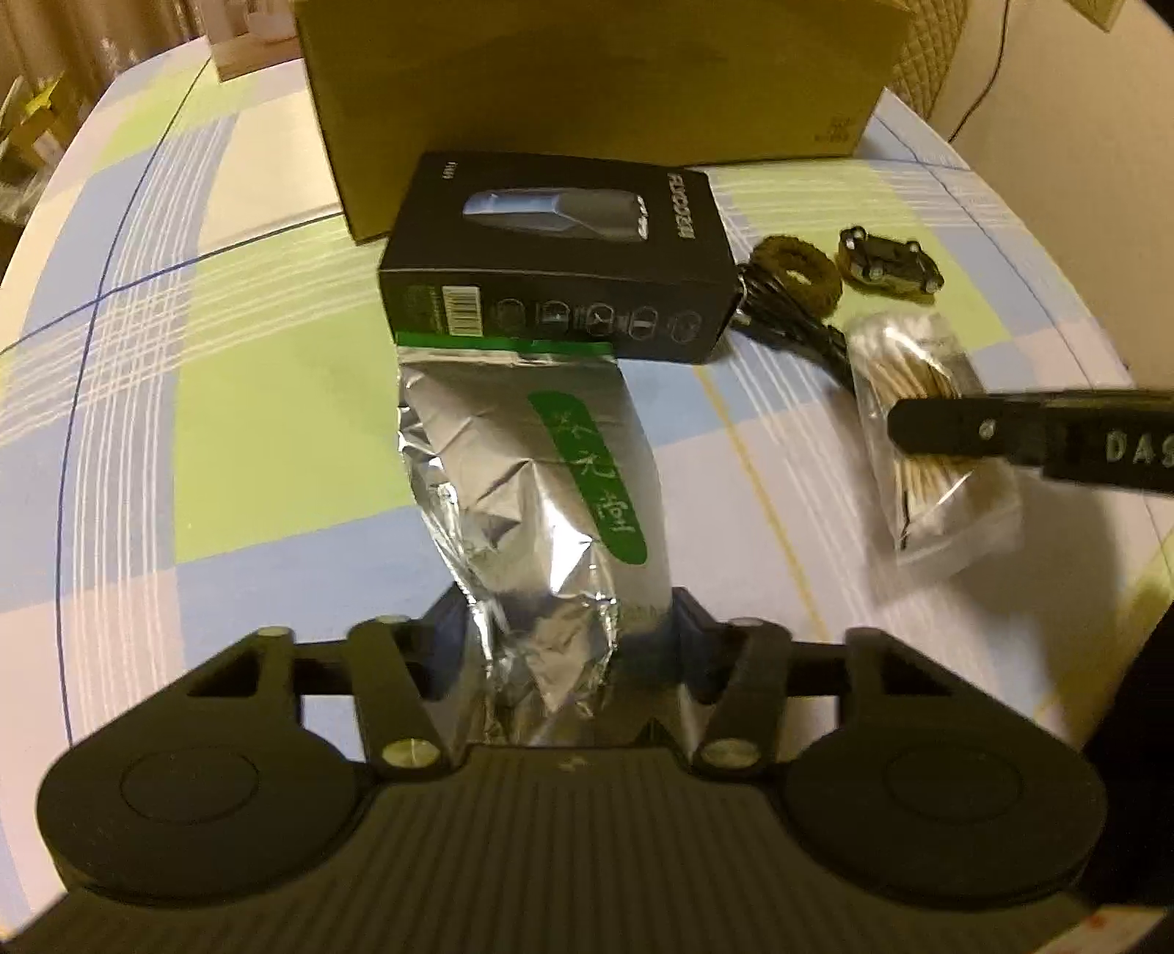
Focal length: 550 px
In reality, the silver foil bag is 6 centimetres wide.
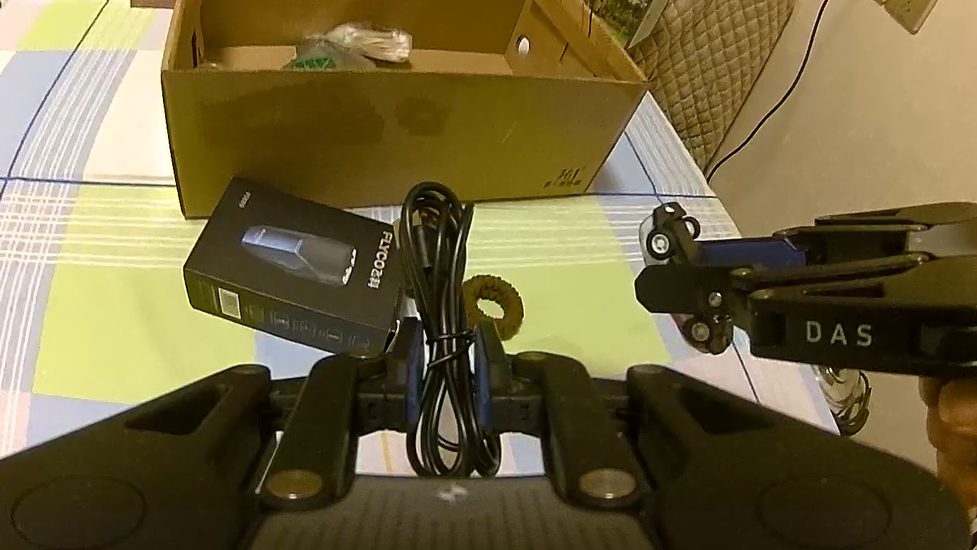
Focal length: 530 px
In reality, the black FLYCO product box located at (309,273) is 9 centimetres wide.
